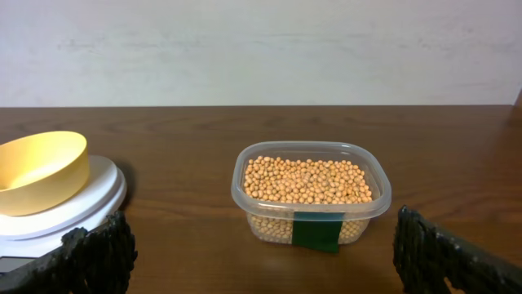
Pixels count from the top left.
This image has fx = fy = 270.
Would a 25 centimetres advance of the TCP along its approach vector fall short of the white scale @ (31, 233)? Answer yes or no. No
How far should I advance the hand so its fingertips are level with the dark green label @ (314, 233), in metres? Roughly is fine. About 0.14 metres
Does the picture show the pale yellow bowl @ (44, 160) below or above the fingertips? Above
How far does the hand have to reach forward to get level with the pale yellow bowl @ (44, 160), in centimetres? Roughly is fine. About 22 centimetres
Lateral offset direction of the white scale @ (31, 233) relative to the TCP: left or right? Left
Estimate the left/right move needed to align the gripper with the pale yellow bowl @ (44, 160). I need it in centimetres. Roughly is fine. 27 centimetres left
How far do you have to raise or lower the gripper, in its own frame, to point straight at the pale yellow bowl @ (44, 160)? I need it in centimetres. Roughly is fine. 8 centimetres down
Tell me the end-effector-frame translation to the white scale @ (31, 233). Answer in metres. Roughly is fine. 0.23 metres left, then 0.12 metres down, then 0.13 metres forward
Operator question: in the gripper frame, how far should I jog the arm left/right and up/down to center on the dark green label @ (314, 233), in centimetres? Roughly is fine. 6 centimetres right, then 12 centimetres down
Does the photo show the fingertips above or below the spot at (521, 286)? Above
